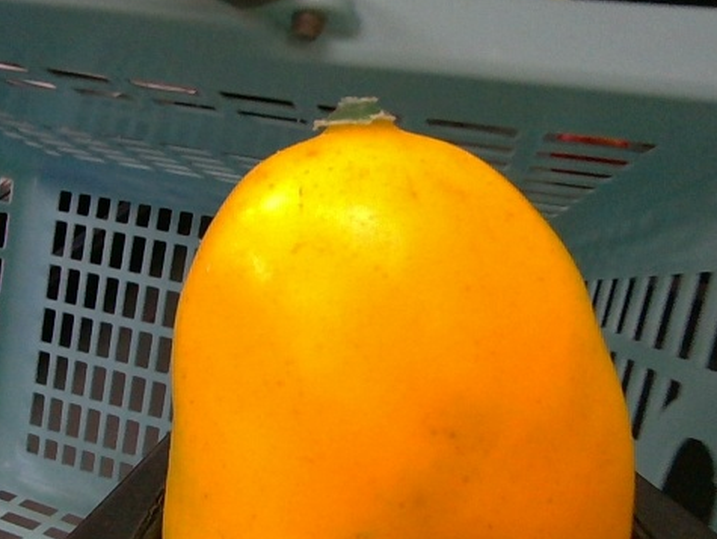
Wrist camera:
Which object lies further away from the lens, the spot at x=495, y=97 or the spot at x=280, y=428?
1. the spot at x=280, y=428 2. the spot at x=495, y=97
2
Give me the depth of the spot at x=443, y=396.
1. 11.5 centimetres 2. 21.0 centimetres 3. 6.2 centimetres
3
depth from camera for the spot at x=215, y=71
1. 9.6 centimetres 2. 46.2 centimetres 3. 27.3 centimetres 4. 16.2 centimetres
4
